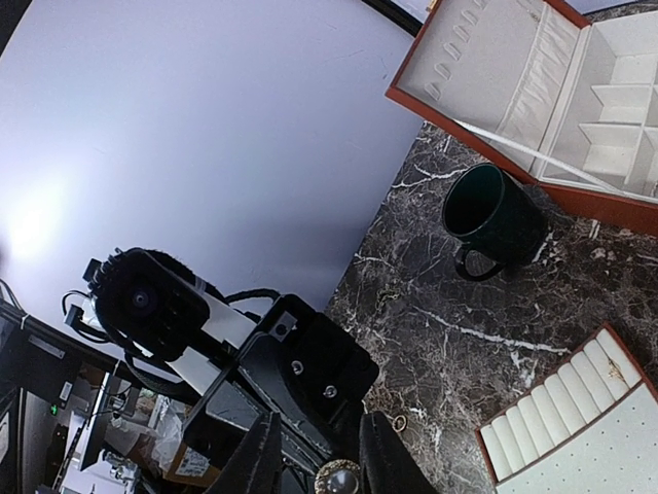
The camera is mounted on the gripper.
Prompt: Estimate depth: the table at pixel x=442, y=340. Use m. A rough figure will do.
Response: 0.41

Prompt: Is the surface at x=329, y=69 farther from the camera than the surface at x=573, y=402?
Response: yep

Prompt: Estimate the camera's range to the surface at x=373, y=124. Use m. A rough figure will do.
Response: 0.73

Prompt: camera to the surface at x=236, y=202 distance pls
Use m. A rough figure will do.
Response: 0.69

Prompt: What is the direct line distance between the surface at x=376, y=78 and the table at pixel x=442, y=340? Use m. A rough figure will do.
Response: 0.58

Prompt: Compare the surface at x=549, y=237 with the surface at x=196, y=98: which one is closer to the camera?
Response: surface at x=549, y=237

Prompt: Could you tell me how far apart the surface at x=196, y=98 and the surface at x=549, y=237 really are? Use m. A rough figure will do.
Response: 0.64

